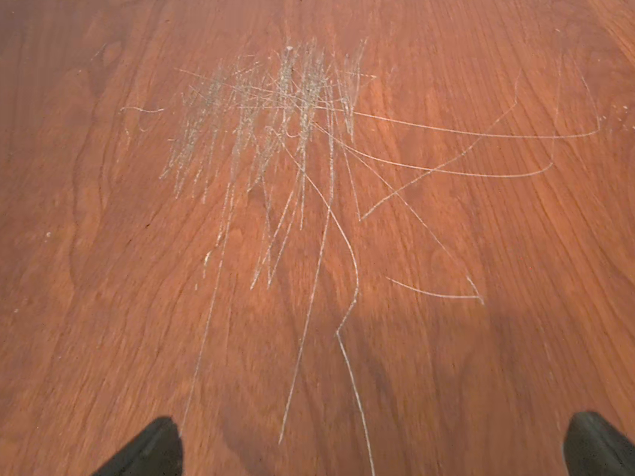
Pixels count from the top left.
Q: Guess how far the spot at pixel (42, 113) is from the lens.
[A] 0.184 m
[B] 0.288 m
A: B
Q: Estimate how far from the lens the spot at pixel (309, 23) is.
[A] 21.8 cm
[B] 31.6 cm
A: B
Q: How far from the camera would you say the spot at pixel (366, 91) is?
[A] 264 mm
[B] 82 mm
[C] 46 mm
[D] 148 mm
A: A
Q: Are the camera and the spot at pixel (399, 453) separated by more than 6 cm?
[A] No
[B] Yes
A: B
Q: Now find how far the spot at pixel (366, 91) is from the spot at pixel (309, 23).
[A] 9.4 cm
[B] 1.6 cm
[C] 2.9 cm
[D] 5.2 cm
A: A
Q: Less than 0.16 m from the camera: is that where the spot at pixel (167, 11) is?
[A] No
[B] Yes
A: A
